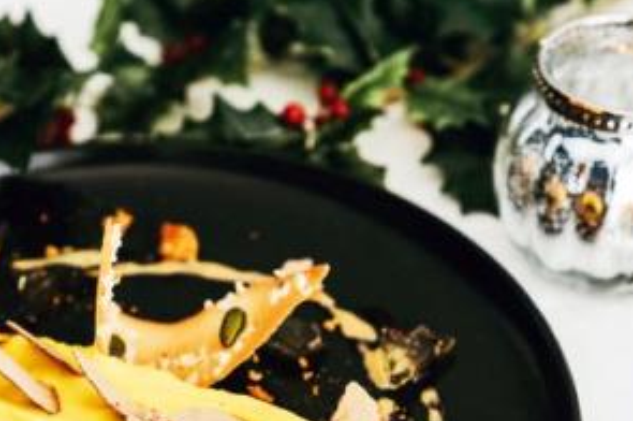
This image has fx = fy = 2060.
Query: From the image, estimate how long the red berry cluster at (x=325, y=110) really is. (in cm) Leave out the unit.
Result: 2.4
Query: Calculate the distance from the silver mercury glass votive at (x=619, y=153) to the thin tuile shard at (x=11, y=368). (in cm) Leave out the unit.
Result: 19.1
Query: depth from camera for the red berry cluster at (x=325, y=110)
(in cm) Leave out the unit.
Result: 72.8
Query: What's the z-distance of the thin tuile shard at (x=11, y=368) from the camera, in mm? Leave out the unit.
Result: 581
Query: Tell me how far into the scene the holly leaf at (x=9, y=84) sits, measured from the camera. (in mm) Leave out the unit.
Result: 700
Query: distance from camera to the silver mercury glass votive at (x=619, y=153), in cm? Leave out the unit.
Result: 61.8
